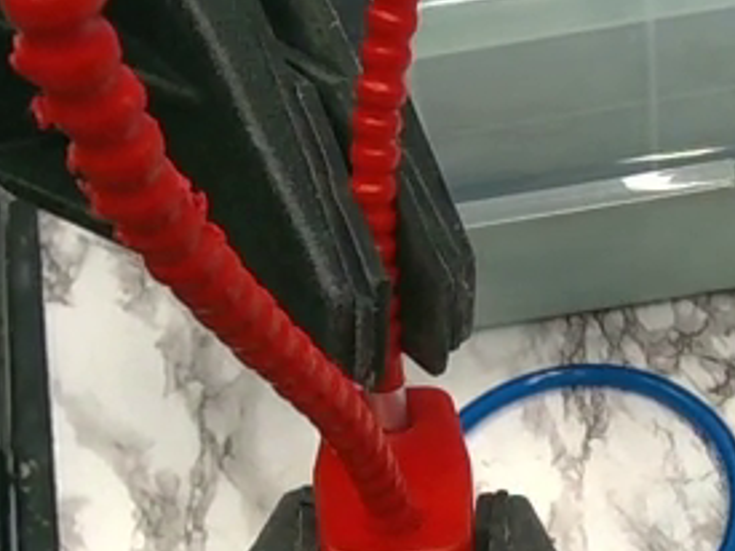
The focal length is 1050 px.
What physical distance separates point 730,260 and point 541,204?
128mm

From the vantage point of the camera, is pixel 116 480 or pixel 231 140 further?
pixel 116 480

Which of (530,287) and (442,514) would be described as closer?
(442,514)

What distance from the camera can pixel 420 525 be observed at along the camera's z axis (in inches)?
4.62

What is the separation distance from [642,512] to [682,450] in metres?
0.04

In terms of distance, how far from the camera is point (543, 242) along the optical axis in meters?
0.55

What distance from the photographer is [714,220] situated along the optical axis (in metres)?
0.54

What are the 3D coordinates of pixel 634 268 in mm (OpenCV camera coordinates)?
(147, -4, 570)

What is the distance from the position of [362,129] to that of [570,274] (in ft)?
1.54

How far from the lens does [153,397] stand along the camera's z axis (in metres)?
0.64

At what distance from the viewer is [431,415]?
0.13 meters

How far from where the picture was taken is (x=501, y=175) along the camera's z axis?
52.2 cm

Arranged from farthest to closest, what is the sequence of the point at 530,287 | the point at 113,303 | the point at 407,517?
the point at 113,303, the point at 530,287, the point at 407,517

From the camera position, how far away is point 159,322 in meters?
0.69

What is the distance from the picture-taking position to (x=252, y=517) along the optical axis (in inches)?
22.12

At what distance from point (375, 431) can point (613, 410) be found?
47.1 cm

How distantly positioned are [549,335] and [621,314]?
0.04m

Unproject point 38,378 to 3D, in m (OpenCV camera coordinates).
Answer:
(-0.206, 0.066, 0.678)

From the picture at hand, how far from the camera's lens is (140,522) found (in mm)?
577

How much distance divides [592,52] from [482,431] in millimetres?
209

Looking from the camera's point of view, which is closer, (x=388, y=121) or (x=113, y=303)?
(x=388, y=121)

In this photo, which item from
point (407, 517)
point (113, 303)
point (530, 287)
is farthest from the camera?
point (113, 303)

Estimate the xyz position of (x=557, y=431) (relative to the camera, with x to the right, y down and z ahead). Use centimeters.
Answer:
(10.3, 8.5, 55.6)
